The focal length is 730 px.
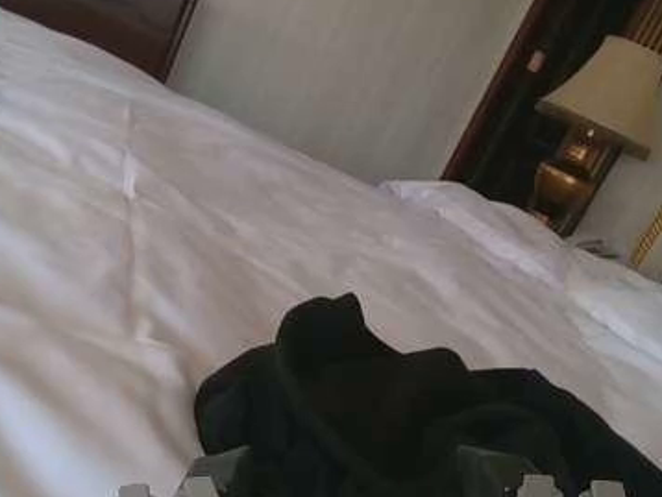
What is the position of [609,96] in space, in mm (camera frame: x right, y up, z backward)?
(947, 513, -2539)

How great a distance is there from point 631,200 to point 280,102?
1.73m

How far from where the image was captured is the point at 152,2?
287.6 cm

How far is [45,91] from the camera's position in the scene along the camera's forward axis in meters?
0.92

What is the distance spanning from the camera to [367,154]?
3864mm

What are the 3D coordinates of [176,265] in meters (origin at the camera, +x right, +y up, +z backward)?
(-0.111, -0.012, -0.523)

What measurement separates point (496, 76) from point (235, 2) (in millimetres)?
1369

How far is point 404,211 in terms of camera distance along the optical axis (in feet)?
4.62

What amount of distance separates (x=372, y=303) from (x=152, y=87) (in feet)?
2.77

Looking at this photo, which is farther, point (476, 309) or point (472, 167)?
point (472, 167)

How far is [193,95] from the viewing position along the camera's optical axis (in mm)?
3517

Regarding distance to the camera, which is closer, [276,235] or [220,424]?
[220,424]

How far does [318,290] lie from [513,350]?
25.8 centimetres

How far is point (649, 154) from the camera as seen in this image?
8.624 feet

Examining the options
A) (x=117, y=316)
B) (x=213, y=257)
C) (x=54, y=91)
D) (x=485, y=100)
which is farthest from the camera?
(x=485, y=100)

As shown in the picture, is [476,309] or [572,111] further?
[572,111]

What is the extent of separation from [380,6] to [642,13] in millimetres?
1207

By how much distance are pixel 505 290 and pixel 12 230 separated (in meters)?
0.74

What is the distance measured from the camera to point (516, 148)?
383.5cm

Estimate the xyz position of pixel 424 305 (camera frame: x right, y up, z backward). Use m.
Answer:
(0.102, -0.063, -0.799)

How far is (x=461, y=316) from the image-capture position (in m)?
0.83

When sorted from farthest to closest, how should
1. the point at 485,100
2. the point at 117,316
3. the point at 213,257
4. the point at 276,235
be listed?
the point at 485,100
the point at 276,235
the point at 213,257
the point at 117,316

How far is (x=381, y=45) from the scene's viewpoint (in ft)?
12.11
